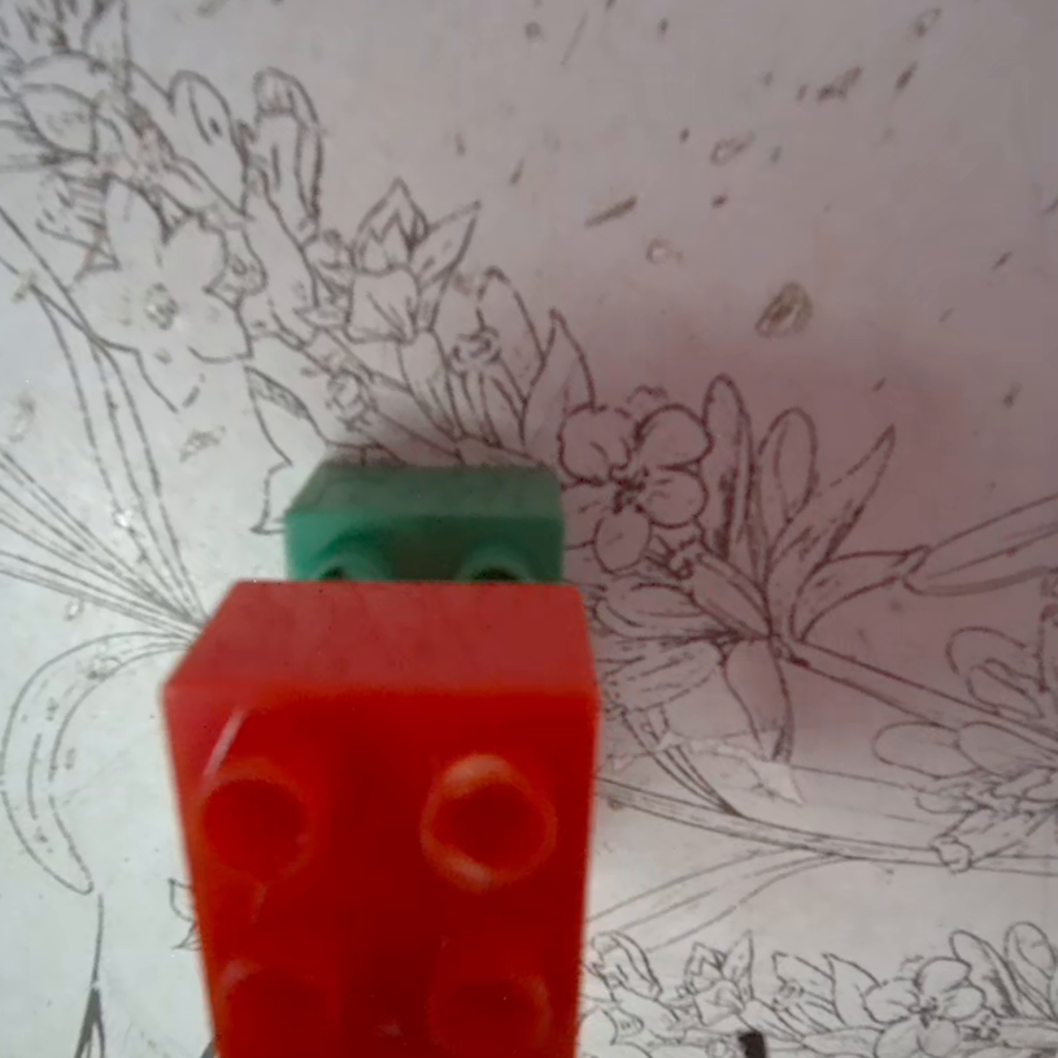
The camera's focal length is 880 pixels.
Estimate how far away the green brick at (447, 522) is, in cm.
10.2
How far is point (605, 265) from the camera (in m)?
0.104
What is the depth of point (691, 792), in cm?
13.2
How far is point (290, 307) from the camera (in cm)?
10.7
